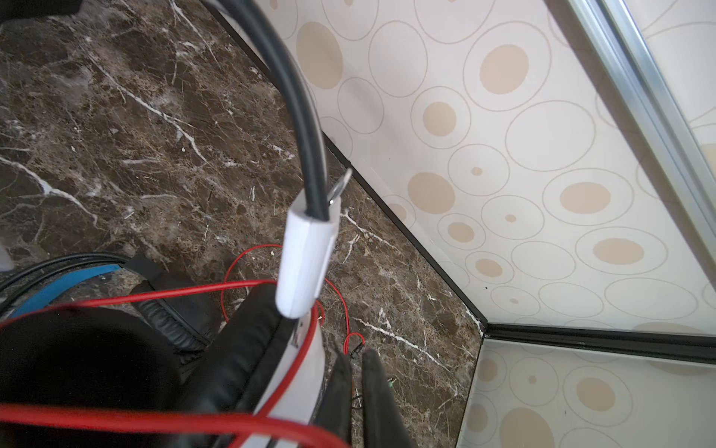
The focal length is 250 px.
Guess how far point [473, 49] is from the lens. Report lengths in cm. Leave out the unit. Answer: 34.2
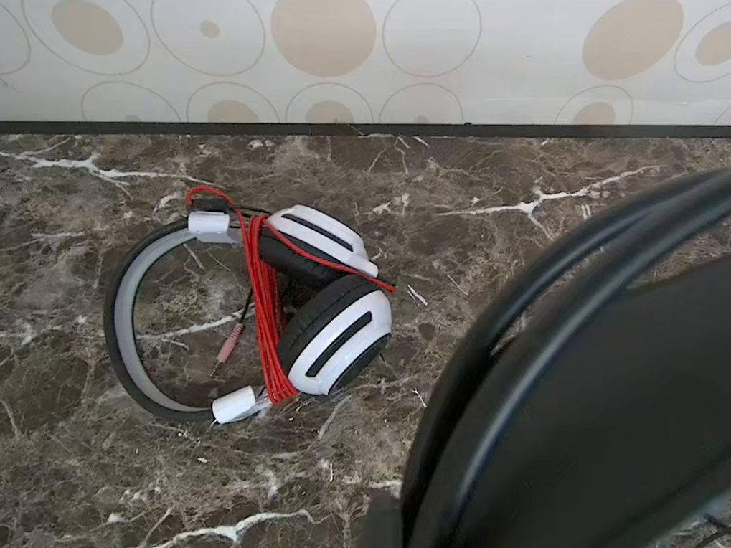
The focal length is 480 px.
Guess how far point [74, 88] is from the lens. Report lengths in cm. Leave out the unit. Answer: 54.2
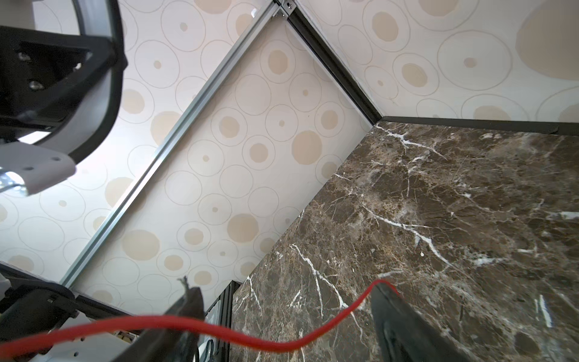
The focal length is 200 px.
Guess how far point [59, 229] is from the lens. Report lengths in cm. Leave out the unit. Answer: 57.9
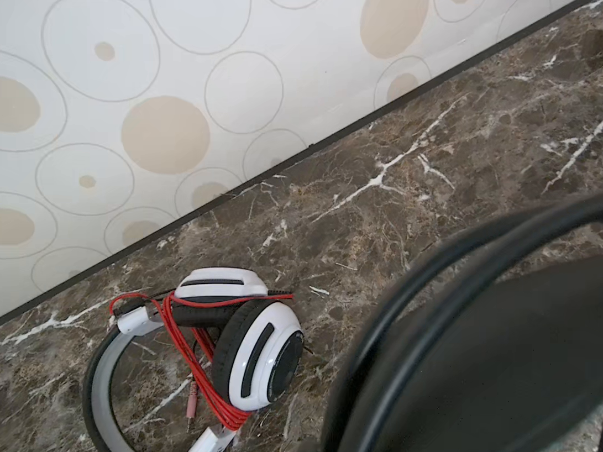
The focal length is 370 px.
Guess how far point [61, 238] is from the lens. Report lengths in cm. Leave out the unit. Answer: 53.5
